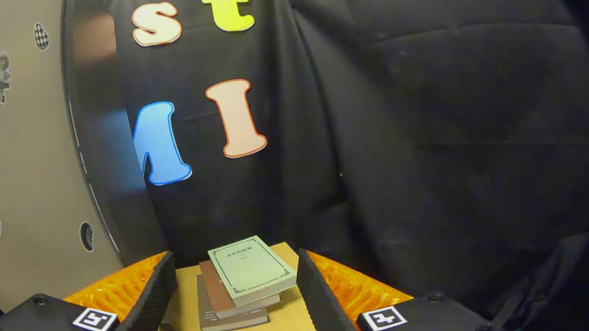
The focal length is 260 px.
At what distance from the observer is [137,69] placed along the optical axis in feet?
2.045

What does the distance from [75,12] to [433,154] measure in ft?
2.817

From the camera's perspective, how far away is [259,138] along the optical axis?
795mm

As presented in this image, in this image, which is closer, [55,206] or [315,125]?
[55,206]

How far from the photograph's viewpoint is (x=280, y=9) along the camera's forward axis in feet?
2.490

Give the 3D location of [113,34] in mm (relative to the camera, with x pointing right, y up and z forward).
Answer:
(-468, 411, 447)

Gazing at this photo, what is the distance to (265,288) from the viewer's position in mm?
457

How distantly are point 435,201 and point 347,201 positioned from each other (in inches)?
12.68

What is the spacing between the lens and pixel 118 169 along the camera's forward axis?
37.5 centimetres

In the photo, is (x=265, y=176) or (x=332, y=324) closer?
(x=332, y=324)

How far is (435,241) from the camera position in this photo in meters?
0.639

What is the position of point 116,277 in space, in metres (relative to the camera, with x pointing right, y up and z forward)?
(-0.086, -0.069, 0.090)

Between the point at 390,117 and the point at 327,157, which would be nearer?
the point at 390,117

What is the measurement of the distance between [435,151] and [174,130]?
0.768 m

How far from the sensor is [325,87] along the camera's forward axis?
2.512ft

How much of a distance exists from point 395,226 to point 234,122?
63.9cm

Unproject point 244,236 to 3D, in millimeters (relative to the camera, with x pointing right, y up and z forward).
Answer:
(-163, -281, 808)

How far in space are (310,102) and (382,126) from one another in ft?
0.837

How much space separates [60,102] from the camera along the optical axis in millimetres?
202

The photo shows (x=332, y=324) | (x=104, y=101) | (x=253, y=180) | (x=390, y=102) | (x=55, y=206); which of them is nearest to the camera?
(x=332, y=324)

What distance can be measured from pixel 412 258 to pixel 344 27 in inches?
33.16

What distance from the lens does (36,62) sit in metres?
0.136

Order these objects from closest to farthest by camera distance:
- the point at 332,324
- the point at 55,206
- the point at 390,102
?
the point at 332,324, the point at 55,206, the point at 390,102
